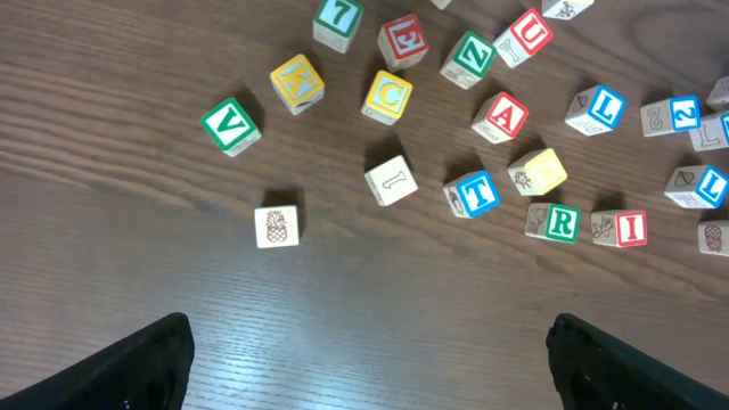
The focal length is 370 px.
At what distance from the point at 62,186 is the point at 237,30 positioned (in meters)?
0.182

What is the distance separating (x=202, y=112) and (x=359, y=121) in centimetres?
12.7

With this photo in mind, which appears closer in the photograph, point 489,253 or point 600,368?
point 600,368

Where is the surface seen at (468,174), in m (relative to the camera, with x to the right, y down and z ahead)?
(0.086, -0.026, 0.314)

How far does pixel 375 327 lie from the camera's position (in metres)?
0.318

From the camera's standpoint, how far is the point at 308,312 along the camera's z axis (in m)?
0.309

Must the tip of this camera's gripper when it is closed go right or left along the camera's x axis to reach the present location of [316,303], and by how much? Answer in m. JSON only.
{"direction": "left", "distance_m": 0.042}

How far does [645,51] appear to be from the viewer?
357 millimetres

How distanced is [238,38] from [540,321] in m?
0.363

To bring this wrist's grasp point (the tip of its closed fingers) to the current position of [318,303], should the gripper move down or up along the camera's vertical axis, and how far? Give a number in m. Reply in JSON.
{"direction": "down", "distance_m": 0.048}

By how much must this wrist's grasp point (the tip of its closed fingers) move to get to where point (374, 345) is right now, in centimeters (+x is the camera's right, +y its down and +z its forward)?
(0.7, 8.7, 22.2)

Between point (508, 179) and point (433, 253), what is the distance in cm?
9.7

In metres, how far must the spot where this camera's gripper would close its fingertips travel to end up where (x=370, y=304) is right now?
0.227

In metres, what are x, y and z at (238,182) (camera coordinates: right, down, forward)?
(-0.104, -0.018, 0.300)

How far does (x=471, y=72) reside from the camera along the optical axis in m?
0.298

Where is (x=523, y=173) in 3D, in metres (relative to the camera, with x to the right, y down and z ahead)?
(0.133, -0.027, 0.313)

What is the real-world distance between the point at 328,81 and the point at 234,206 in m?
0.130

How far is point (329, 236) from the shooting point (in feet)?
1.021

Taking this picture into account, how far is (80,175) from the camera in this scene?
0.282 metres

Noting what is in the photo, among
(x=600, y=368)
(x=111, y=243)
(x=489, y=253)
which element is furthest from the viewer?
(x=489, y=253)

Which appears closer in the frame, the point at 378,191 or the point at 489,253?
the point at 378,191

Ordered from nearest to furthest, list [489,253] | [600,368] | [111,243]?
1. [600,368]
2. [111,243]
3. [489,253]

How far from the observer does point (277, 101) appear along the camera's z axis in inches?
11.98

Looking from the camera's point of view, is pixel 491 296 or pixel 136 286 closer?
pixel 136 286

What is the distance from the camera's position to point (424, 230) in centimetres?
32.4

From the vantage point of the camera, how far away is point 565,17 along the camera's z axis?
0.339m

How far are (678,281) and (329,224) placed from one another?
0.350 meters
